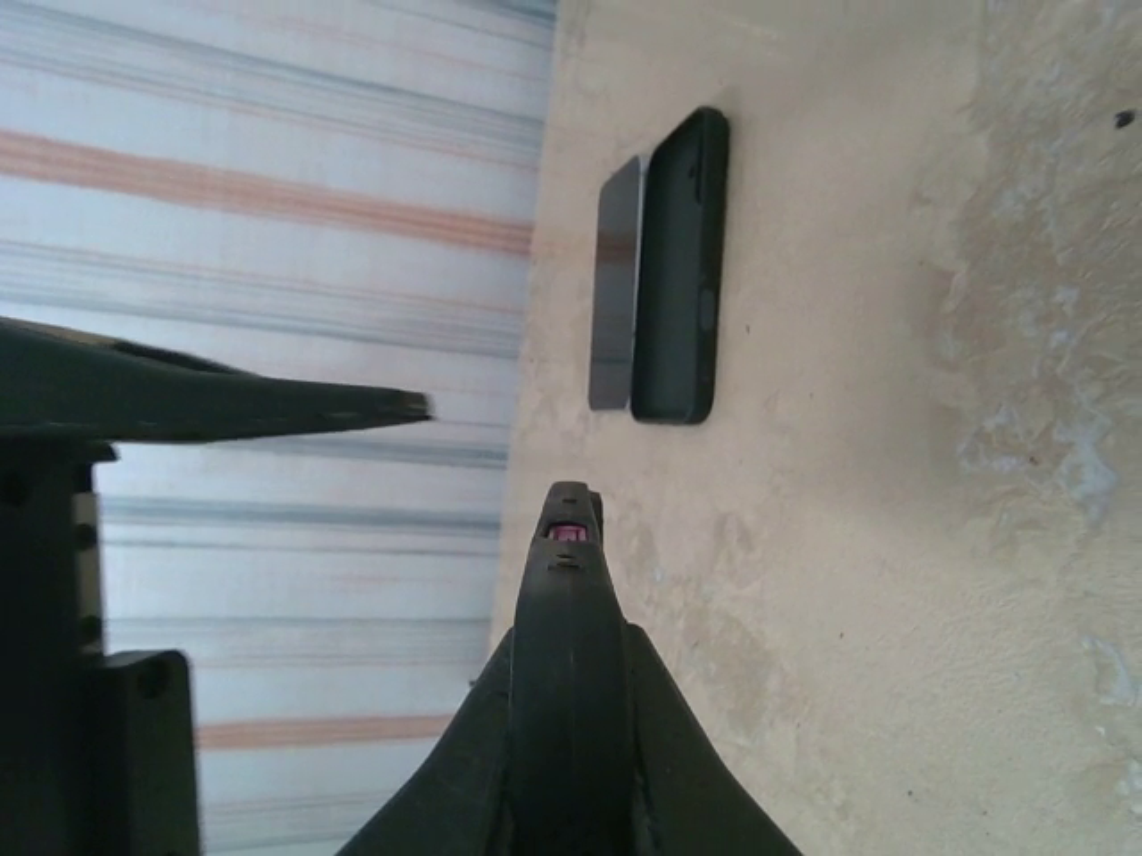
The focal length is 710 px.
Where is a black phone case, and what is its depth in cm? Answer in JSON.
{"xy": [684, 204], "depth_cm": 35.1}
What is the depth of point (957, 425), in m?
0.193
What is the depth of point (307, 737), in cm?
71.7
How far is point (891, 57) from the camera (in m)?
0.228
